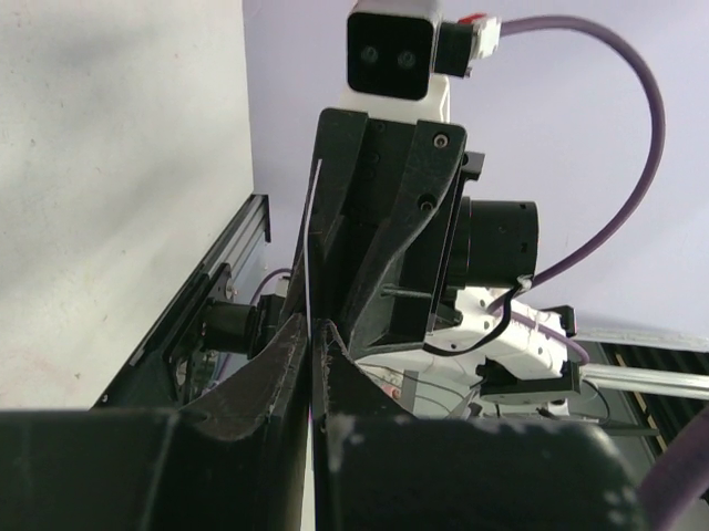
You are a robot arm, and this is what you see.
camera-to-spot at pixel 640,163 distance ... 71 centimeters.
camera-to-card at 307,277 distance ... 16 centimeters.
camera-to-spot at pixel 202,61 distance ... 52 centimeters.
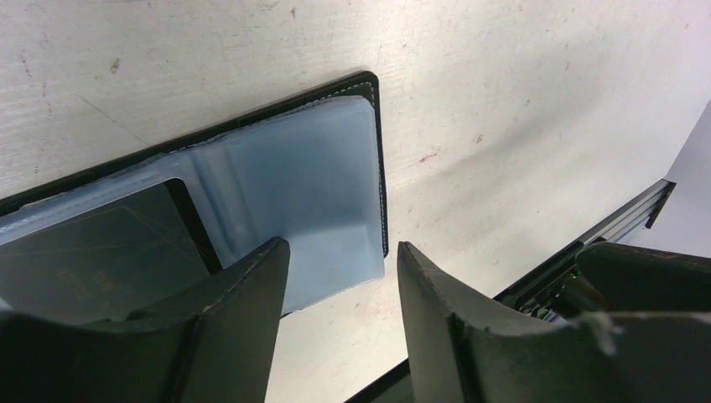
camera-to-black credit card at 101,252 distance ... 11 centimeters.
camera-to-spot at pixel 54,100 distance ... 9 centimeters.
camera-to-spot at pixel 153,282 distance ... 12 centimeters.
